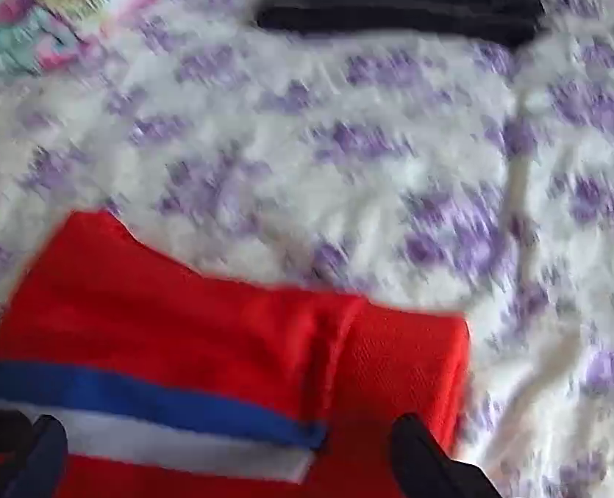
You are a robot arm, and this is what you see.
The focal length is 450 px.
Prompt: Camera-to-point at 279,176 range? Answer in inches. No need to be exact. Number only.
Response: 10

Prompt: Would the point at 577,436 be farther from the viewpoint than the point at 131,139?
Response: no

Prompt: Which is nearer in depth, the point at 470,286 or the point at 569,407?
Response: point at 569,407

